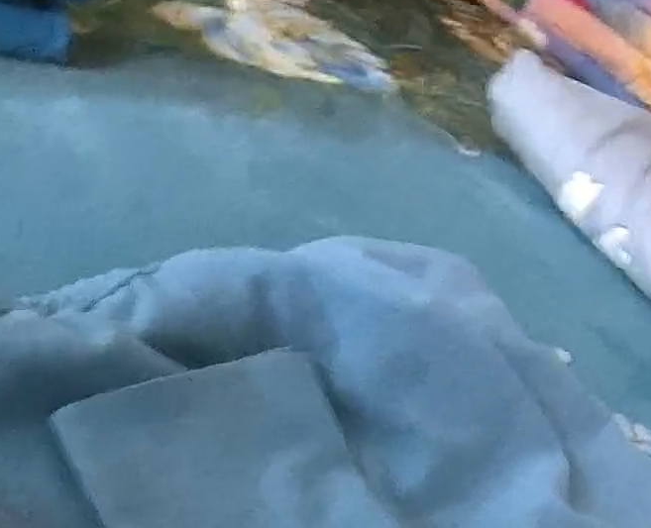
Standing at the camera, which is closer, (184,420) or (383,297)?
(184,420)

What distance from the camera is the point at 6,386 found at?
172 mm

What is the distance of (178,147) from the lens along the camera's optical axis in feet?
1.172

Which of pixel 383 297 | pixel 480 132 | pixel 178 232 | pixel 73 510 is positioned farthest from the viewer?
pixel 480 132

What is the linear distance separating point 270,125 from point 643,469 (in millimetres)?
270

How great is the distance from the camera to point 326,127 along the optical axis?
455 millimetres

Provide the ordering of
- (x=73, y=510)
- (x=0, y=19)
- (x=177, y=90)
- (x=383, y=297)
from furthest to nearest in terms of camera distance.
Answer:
(x=177, y=90)
(x=0, y=19)
(x=383, y=297)
(x=73, y=510)

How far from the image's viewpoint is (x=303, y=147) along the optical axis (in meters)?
0.413

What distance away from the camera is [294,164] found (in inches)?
15.34

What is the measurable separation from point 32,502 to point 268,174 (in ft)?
0.775

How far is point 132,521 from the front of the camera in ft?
0.467

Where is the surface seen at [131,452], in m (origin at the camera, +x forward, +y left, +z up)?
(0.170, 0.047, -0.044)

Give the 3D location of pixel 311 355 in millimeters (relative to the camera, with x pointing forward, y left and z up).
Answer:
(212, 4, -26)

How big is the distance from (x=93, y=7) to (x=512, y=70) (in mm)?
301

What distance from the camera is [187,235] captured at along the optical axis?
0.293 metres

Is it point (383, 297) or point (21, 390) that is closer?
point (21, 390)

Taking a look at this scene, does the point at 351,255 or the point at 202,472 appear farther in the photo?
the point at 351,255

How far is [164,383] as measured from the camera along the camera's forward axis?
7.38 inches

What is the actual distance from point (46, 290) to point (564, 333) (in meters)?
0.248

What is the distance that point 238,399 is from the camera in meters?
0.193

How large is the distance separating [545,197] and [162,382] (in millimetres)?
381

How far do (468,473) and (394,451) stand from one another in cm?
2.6

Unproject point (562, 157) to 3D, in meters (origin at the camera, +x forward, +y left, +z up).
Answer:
(0.480, -0.157, 0.077)
